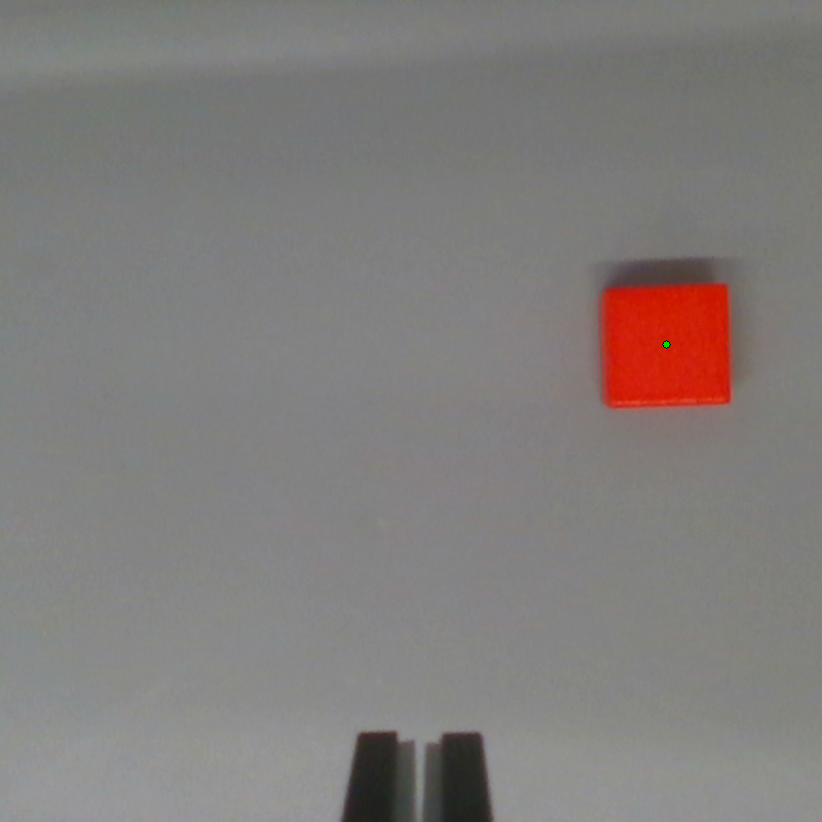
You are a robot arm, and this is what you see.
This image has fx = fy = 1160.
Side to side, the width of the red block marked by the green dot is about 1.8 inches.
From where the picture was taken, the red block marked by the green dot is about 16.8 inches away.
